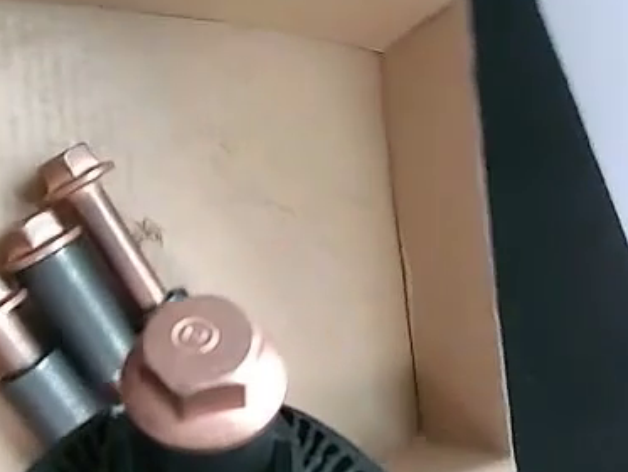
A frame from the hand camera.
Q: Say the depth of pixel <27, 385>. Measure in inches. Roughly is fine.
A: 8 inches
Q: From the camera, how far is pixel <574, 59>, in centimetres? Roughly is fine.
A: 37 centimetres
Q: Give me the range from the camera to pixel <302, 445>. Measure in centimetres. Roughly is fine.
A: 11 centimetres
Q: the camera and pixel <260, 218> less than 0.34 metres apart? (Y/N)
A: Y
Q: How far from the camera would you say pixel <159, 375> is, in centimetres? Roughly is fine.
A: 11 centimetres
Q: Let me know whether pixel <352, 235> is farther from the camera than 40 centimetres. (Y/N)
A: N
